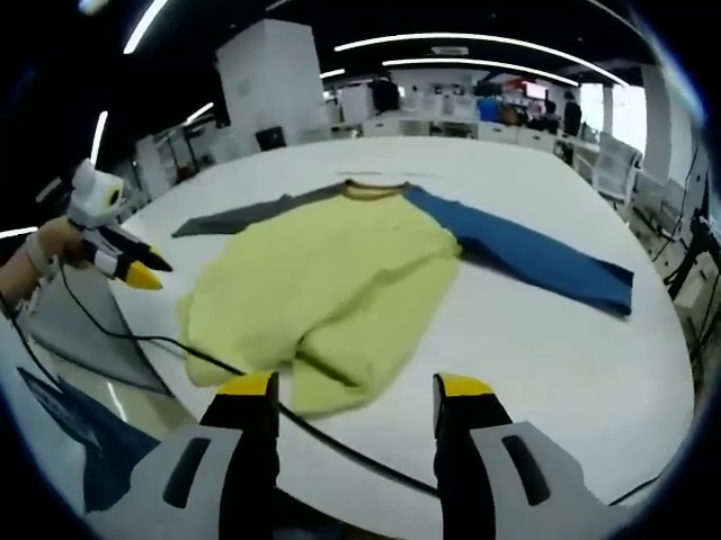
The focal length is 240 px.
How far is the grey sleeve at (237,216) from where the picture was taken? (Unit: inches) About 18.6 inches.
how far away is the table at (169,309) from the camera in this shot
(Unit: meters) About 0.264 meters.
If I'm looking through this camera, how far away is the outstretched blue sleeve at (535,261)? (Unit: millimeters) About 225 millimeters.
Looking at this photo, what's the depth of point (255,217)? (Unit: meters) About 0.441 meters.
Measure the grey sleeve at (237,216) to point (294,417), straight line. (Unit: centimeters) About 45.2 centimeters.
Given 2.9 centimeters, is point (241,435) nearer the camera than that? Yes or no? No.
